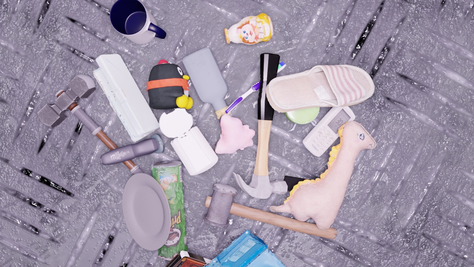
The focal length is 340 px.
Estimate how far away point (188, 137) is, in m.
0.73
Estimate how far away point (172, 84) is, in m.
0.72
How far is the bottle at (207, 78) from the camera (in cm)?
79.3
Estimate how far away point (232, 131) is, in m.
0.77
